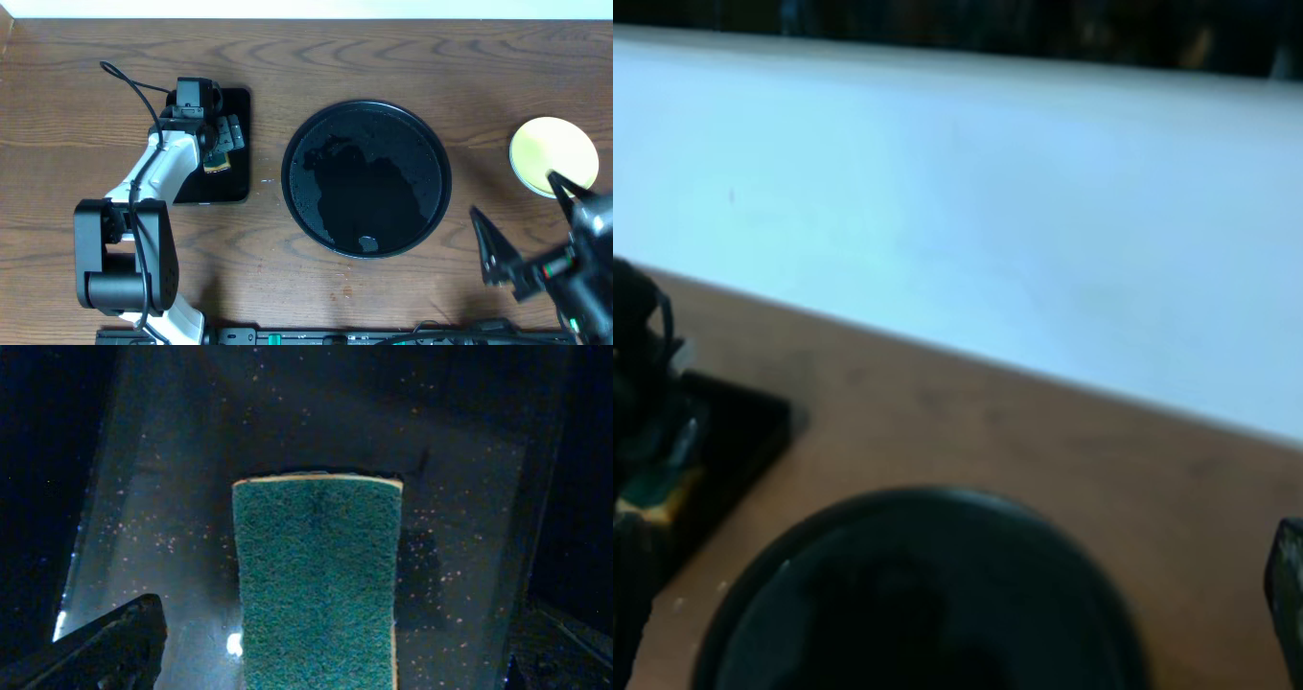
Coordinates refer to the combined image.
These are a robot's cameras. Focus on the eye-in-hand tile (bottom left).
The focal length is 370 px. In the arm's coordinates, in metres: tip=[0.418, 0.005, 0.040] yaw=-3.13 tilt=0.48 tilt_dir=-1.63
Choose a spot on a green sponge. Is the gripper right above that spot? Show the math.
Green sponge: pixel (316, 579)
Going straight down, the gripper lands at: (331, 584)
Error right in the picture ~ -0.005 m
Error up in the picture ~ 0.002 m
Picture right, in the arm's axes = (cos(yaw), sin(yaw)) = (cos(-3.13), sin(-3.13)) = (-1.000, -0.012)
Picture up, in the arm's axes = (-sin(yaw), cos(yaw)) = (0.012, -1.000)
Move = error right * picture right + error up * picture up = -0.005 * (-1.000, -0.012) + 0.002 * (0.012, -1.000) = (0.005, -0.002) m
Target = tip + move = (0.418, 0.005) + (0.005, -0.002) = (0.423, 0.003) m
Distance to move = sqrt(0.005**2 + (-0.002)**2) = 0.005 m
Lined up (within 0.02 m)? 0.005 < 0.02, so yes
